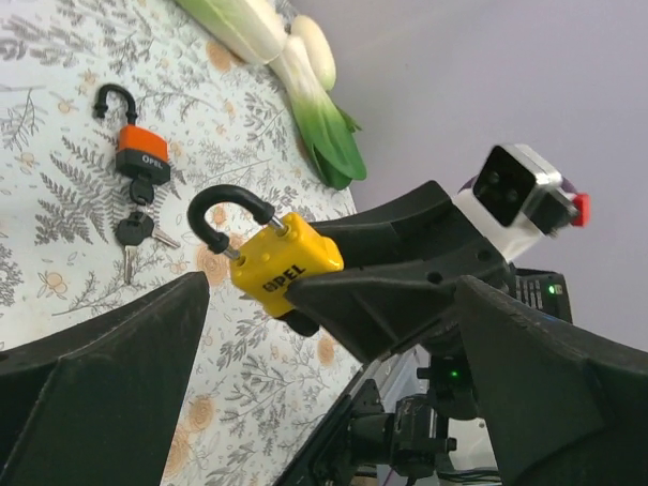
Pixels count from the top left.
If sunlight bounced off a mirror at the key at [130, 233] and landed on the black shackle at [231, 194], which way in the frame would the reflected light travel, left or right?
Right.
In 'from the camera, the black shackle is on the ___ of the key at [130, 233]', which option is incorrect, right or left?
Left.
